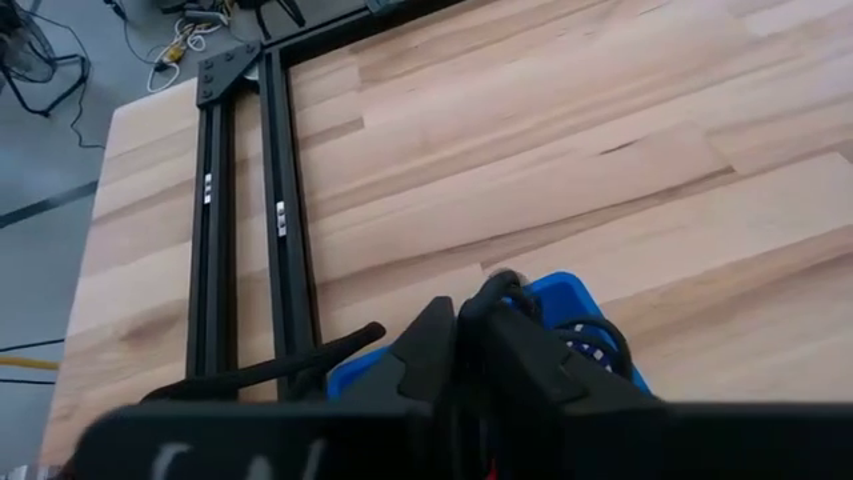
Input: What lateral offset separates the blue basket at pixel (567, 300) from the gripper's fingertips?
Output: right by 45 millimeters
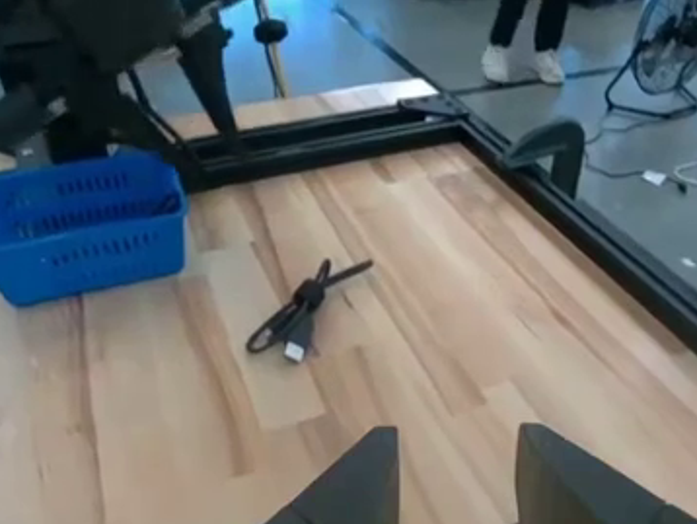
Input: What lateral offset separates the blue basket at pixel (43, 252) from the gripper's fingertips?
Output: left by 259 millimeters
